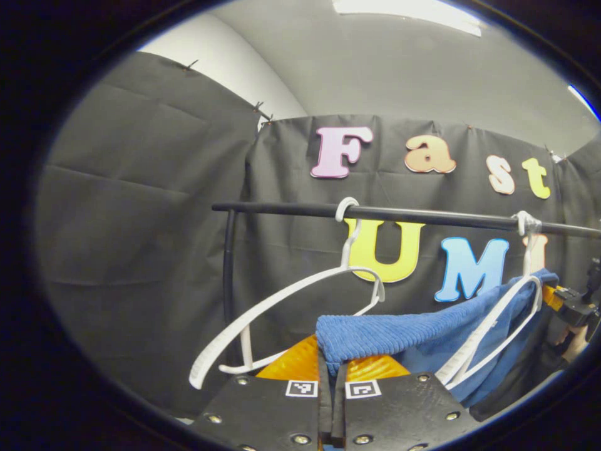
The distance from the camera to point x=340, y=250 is 776 mm.
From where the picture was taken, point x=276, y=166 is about 942 mm away.
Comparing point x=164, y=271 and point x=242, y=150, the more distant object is point x=242, y=150.
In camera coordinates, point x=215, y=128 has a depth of 817 mm.
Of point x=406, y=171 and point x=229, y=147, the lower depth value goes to point x=406, y=171.
